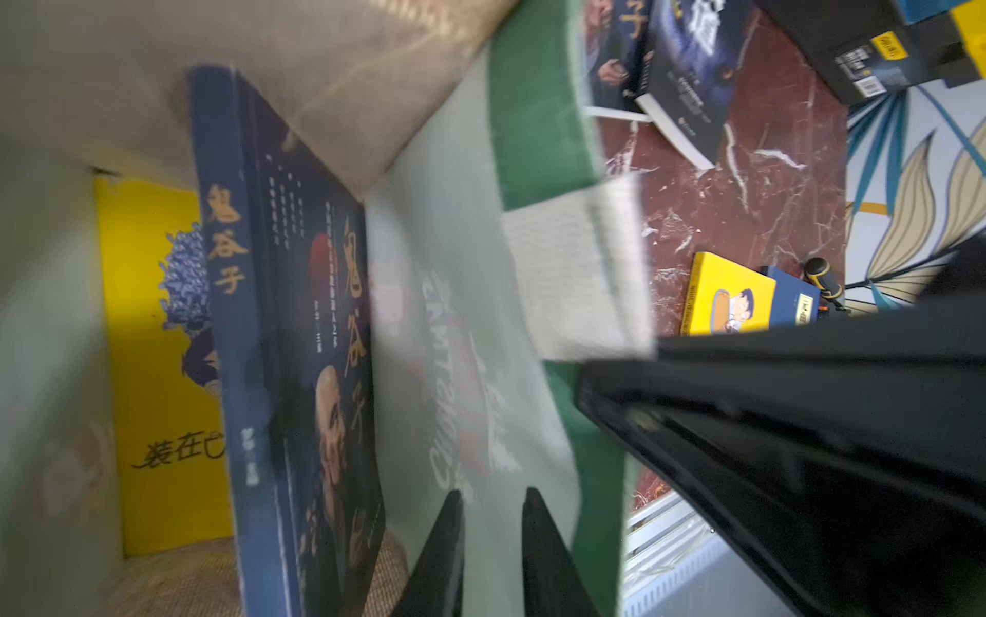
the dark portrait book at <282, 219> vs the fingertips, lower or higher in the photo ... higher
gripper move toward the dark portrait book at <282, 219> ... left 7.3 cm, up 5.9 cm, forward 5.7 cm
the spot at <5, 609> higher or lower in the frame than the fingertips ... lower
